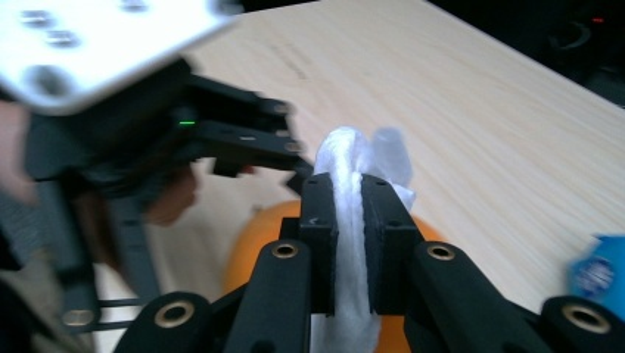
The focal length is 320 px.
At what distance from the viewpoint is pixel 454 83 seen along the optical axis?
41.6 cm

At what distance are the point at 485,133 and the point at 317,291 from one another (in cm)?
34.7

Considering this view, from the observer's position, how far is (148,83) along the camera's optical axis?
11.1 cm

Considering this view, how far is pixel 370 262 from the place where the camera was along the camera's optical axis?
0.265ft

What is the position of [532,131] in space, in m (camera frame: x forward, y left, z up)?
(0.363, -0.252, 0.051)

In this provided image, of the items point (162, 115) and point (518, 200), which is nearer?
point (162, 115)

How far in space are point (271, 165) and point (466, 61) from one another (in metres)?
0.417

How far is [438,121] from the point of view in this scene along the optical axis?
1.188 ft

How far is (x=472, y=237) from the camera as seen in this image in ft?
0.868

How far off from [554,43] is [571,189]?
1.503m

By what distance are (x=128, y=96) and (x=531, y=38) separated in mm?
1687

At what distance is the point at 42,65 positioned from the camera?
0.082 metres

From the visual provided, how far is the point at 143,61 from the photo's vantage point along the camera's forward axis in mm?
95

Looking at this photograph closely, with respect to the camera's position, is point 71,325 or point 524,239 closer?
point 71,325

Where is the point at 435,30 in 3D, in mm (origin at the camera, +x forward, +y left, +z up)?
(516, -200, 238)

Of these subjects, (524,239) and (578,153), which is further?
(578,153)

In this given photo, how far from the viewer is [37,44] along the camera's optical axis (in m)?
0.081

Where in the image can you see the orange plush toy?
[249,241]
